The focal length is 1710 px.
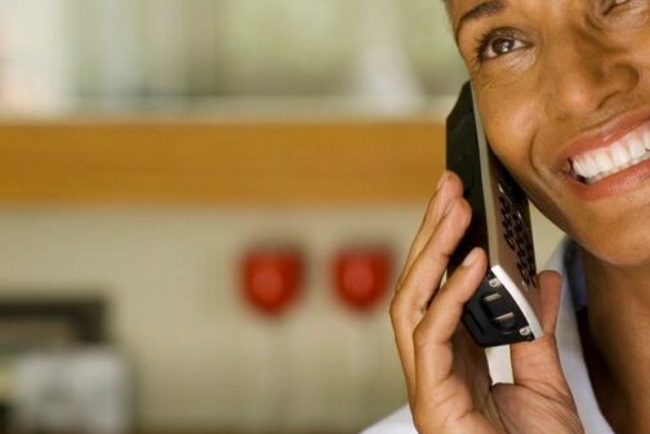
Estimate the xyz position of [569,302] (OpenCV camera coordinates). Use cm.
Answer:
(19, 6, 131)

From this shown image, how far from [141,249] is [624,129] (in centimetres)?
191

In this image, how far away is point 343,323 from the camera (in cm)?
295

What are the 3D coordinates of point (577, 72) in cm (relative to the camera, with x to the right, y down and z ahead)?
(17, -10, 114)

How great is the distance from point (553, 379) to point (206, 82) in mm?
1502

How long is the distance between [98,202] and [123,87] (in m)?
0.19

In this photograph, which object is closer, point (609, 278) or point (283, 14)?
point (609, 278)

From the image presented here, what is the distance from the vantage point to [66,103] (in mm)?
2639

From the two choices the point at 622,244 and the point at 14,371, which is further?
the point at 14,371

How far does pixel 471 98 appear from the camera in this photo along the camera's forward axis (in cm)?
126

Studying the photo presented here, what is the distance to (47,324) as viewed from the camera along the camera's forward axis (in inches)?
115

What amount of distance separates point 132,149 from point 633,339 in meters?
1.45

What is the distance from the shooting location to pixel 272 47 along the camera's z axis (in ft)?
8.62

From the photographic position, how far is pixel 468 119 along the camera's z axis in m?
1.25

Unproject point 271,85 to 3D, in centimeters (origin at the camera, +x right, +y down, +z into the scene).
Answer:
(-8, -20, 261)

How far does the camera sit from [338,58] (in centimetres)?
261

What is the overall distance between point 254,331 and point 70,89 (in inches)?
22.5

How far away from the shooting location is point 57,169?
102 inches

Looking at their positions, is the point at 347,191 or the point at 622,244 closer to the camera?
the point at 622,244

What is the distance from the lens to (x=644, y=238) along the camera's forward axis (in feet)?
3.75

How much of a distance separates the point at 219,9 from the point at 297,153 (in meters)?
0.26
